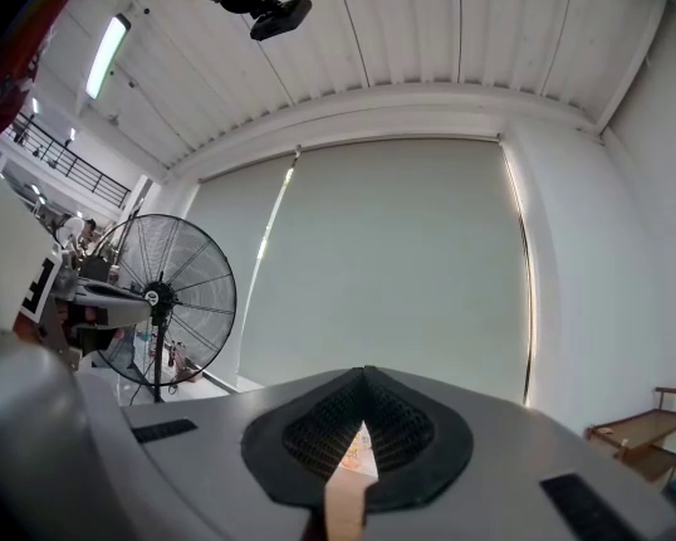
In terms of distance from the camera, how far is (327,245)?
3.960 ft

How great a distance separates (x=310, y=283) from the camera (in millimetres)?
1165

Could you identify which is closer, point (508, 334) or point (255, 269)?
point (508, 334)

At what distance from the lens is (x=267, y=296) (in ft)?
4.12

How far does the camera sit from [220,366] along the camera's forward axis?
1256mm

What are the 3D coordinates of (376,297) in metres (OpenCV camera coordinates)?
(0.204, 0.146, 0.999)

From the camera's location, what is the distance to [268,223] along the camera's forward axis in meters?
1.48

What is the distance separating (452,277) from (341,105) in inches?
61.87

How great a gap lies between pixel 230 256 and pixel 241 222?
12.64 inches

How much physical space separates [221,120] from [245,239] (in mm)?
1591

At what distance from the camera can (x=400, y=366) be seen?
84.7 centimetres

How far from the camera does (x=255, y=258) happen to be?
140.7cm

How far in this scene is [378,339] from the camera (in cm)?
92.8

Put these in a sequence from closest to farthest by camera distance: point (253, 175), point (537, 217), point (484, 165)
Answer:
1. point (537, 217)
2. point (484, 165)
3. point (253, 175)

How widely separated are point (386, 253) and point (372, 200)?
15.60 inches

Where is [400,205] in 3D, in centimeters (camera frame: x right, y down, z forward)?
(38.4, -41.1, 112.0)

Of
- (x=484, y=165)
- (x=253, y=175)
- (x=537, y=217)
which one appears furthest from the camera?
(x=253, y=175)

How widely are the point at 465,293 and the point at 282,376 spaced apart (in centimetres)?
113.8

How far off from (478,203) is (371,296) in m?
0.88

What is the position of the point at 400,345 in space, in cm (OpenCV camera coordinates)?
(30.6, 37.8, 88.2)

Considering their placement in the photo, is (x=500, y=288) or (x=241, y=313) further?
(x=241, y=313)

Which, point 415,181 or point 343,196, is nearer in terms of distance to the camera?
point 415,181

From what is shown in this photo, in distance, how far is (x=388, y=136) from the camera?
1330 mm
